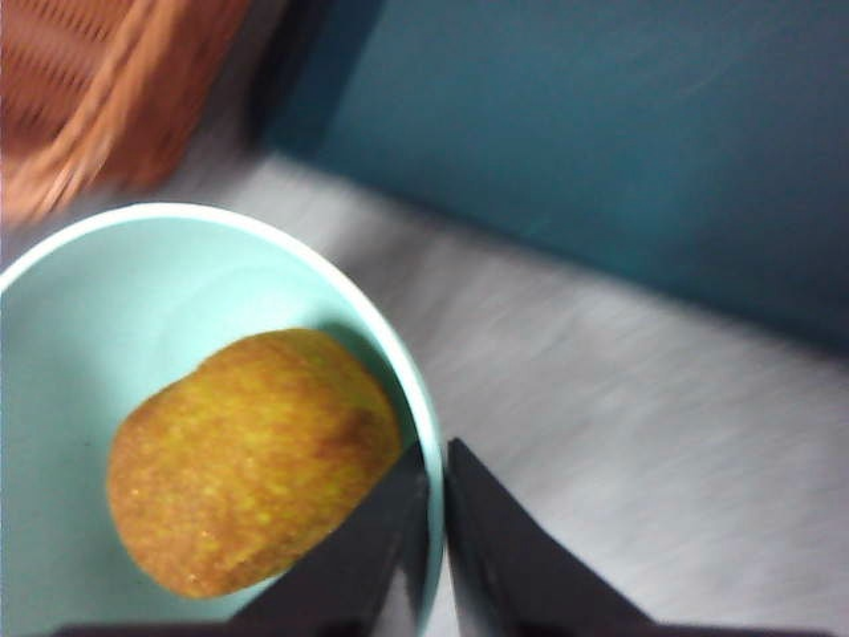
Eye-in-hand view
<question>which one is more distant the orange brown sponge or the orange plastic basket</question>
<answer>The orange plastic basket.</answer>
